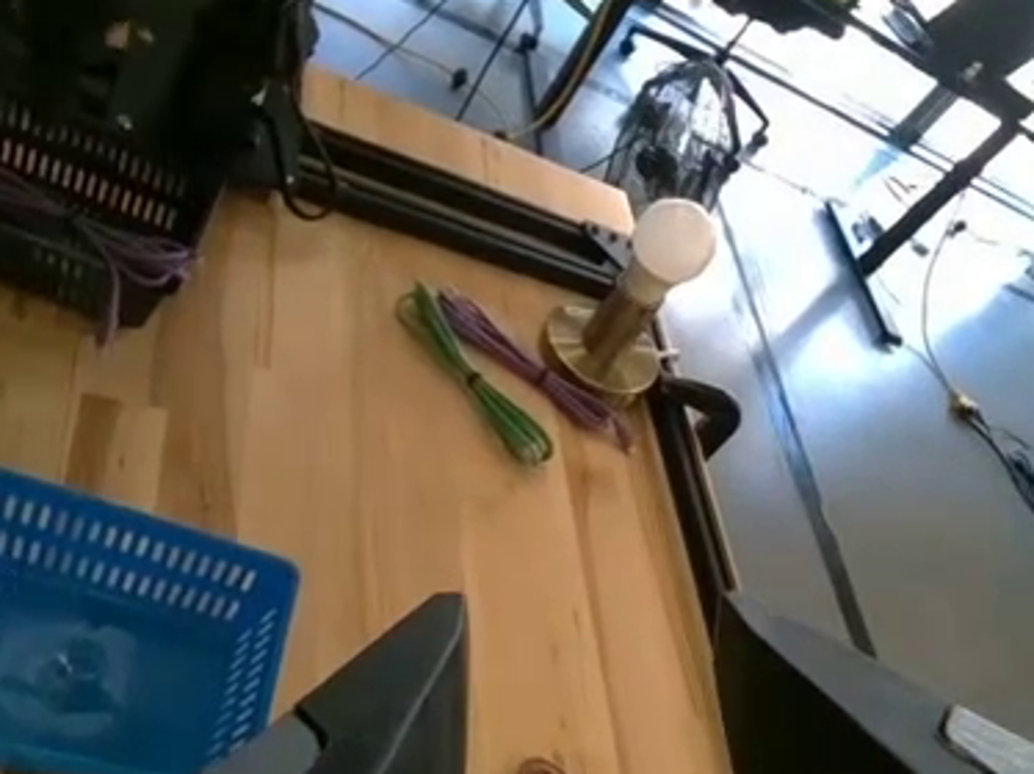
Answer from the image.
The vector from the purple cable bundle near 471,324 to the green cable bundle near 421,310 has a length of 1.5 inches.
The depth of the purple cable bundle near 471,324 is 26.1 inches.
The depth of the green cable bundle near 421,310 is 25.5 inches.
